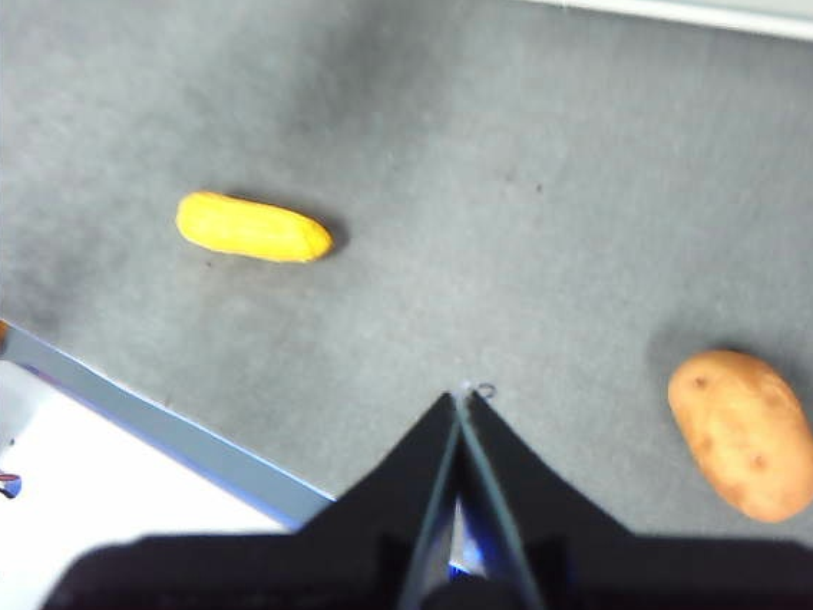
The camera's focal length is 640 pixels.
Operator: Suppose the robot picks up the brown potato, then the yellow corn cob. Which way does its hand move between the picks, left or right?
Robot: Left.
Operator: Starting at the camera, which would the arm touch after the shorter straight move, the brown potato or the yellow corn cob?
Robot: The brown potato.
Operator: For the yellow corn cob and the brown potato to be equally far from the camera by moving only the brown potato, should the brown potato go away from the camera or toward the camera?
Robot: Away from the camera.
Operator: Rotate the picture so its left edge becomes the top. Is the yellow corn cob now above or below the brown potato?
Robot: Above.
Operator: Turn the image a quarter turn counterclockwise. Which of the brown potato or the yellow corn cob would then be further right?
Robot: The brown potato.
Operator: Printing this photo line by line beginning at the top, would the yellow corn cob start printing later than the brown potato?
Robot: No.
